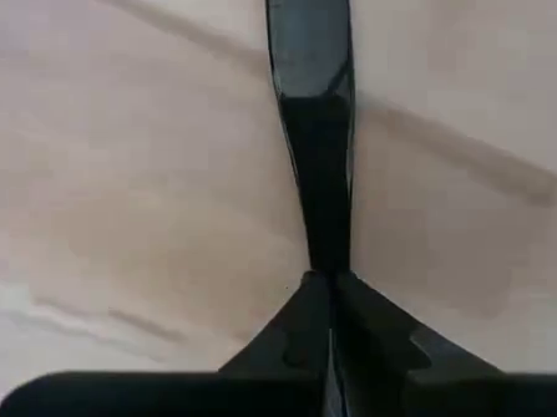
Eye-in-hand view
Is the point at (x=212, y=410) or the point at (x=538, y=140) the nearer one?
(1) the point at (x=538, y=140)
(2) the point at (x=212, y=410)
(2) the point at (x=212, y=410)
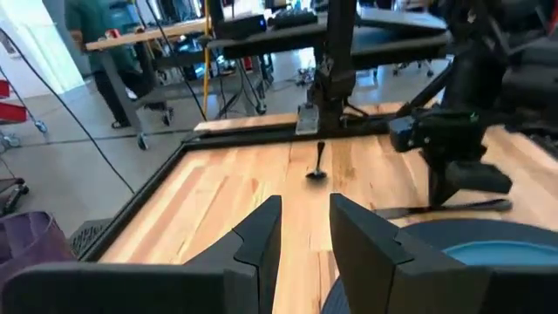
Is the point at (x=370, y=274) or the point at (x=479, y=195) the nearer one?
(1) the point at (x=479, y=195)
(2) the point at (x=370, y=274)
(2) the point at (x=370, y=274)
